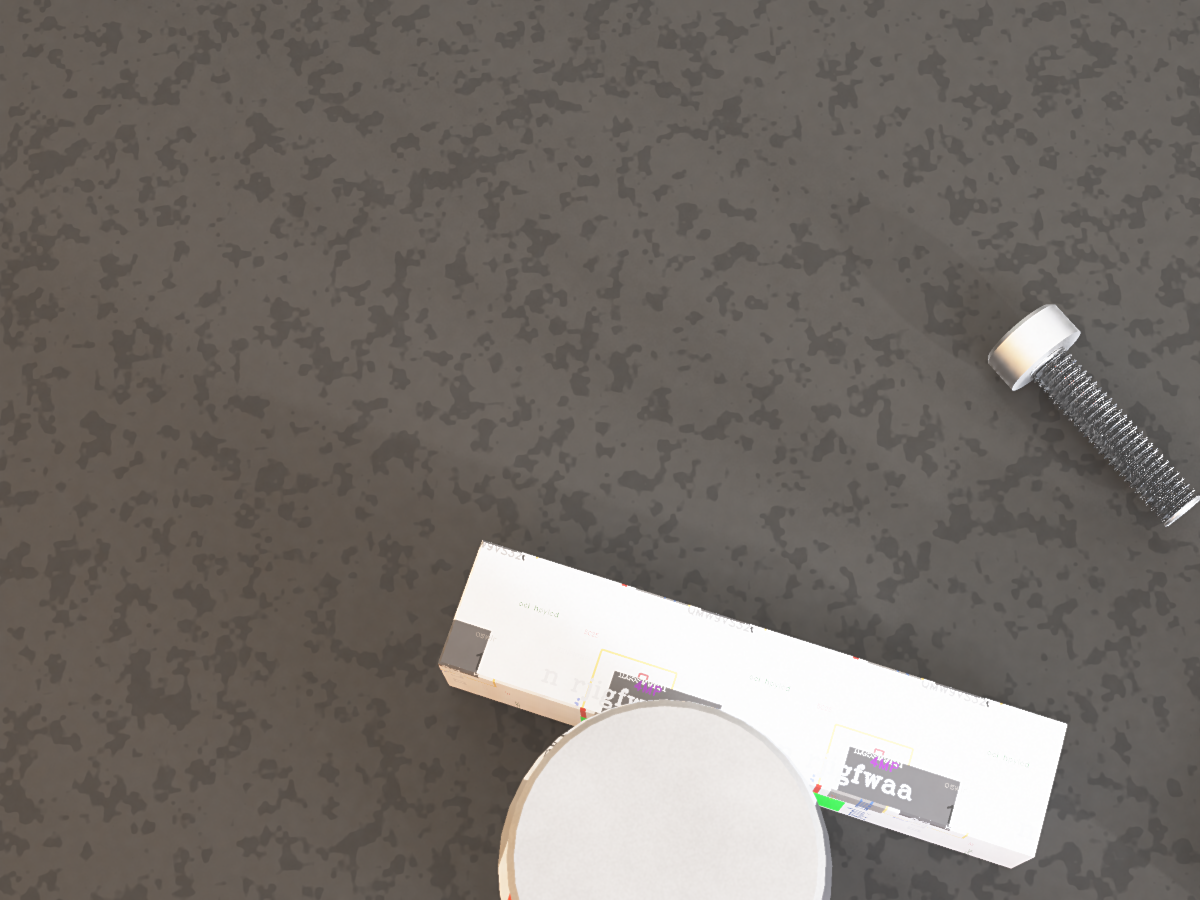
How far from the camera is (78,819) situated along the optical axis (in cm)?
59.3

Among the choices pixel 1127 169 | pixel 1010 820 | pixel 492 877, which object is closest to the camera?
pixel 1010 820

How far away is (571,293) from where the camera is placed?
0.649 m

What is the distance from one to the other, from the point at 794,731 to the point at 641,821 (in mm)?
127

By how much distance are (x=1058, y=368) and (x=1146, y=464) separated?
0.144 feet

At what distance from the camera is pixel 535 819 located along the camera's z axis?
0.444 metres

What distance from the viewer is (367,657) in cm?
60.8

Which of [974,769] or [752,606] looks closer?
[974,769]

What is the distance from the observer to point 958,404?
2.074 feet

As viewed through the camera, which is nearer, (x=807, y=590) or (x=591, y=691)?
(x=591, y=691)

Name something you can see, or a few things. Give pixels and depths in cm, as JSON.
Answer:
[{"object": "bolt", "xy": [1086, 405], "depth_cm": 60.9}]

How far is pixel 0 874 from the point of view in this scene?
588mm

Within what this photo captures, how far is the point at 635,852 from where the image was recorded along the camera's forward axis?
0.441m

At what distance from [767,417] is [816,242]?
70 millimetres

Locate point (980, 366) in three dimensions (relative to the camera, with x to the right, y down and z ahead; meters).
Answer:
(0.135, -0.030, 0.637)

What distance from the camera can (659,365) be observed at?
25.17 inches

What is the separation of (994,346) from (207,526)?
280mm

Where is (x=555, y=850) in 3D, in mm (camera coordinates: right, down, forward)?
(-11, 99, 441)
